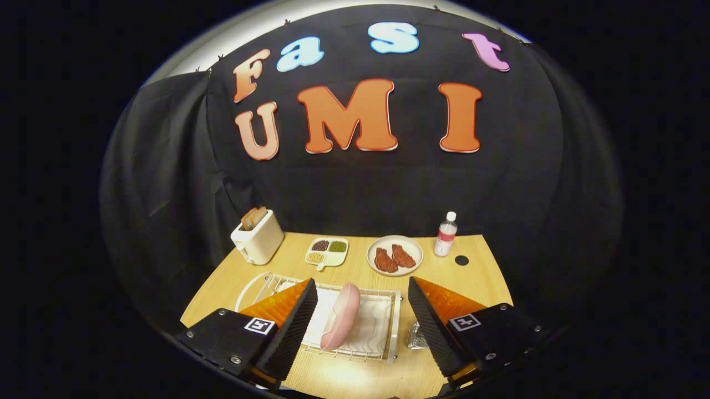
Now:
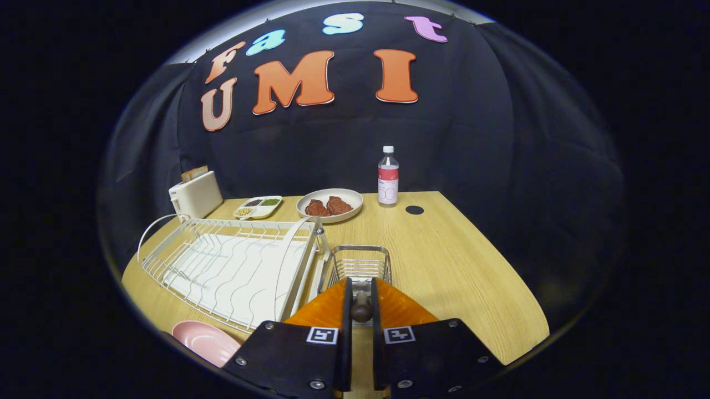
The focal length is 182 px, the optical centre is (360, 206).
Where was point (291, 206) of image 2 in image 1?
[358, 252]
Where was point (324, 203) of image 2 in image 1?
[389, 253]
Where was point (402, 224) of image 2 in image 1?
[451, 277]
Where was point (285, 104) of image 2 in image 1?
[343, 145]
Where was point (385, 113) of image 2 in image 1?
[446, 162]
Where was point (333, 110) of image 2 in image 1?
[394, 156]
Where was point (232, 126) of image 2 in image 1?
[281, 158]
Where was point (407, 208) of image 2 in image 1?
[456, 258]
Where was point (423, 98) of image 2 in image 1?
[484, 146]
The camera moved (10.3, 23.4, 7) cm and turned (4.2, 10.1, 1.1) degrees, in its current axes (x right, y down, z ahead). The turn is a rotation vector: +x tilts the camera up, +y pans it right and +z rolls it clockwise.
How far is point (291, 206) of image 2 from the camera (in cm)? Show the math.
Match in image 1: (358, 252)
Lens distortion: too large to triangulate
Depth by eye ≈ 54.5 cm
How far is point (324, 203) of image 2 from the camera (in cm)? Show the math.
Match in image 1: (389, 253)
Lens distortion: too large to triangulate
Depth by eye ≈ 54.4 cm
